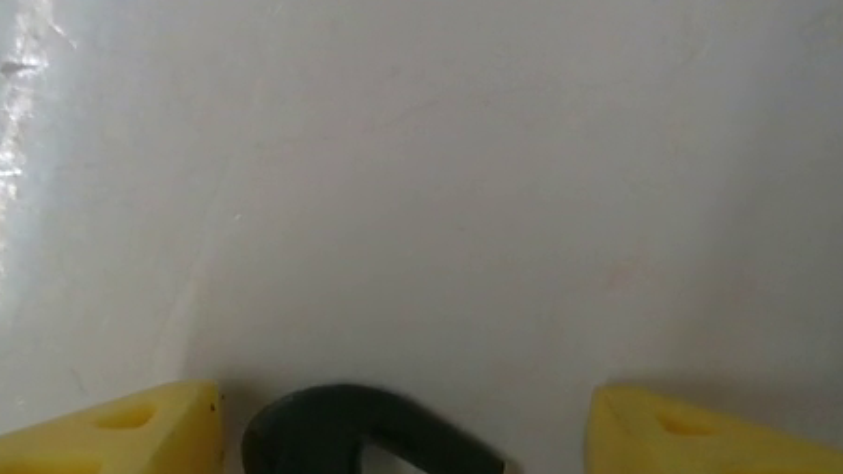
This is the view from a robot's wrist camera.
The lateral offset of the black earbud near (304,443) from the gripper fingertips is 1.2 cm left.
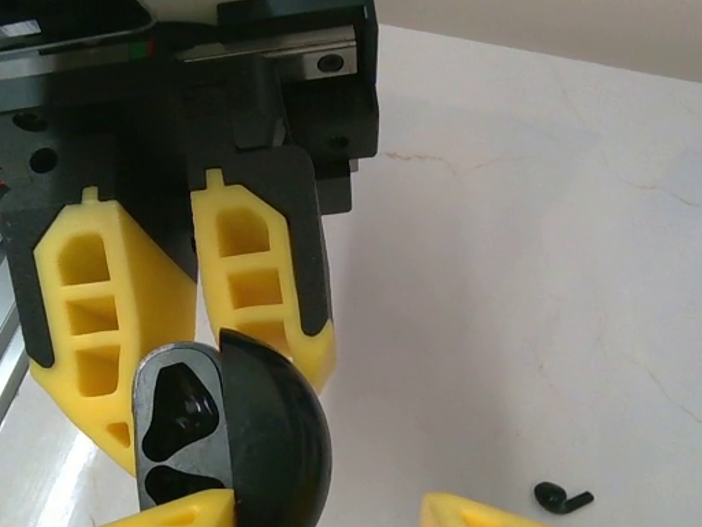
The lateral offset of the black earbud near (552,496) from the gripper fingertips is 12.0 cm right.
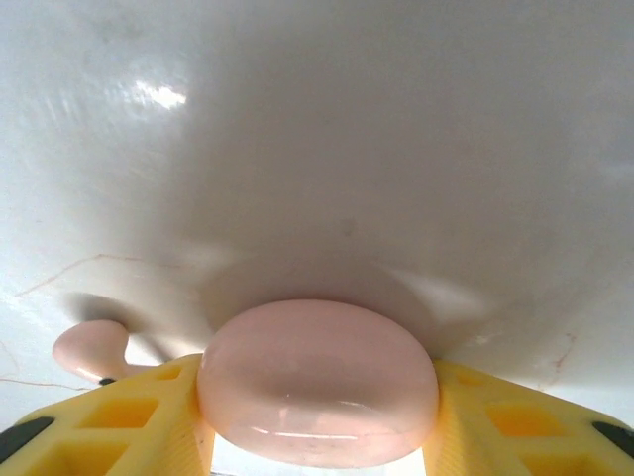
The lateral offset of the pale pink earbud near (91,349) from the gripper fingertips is 5.2 cm left.
